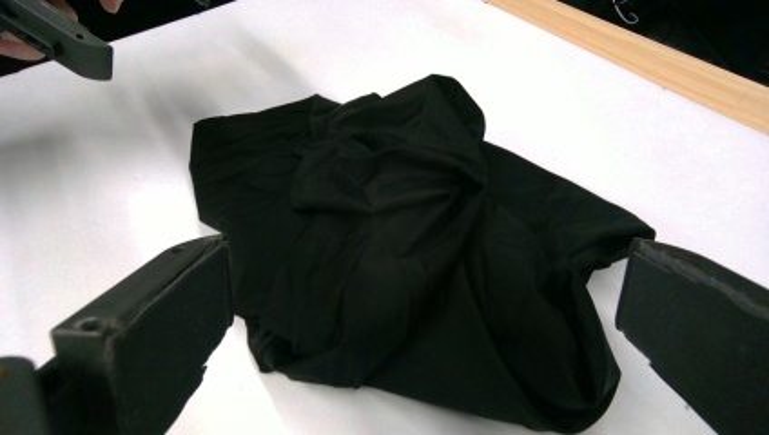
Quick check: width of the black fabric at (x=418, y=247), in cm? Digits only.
23.4
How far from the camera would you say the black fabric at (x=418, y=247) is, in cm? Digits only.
18.1
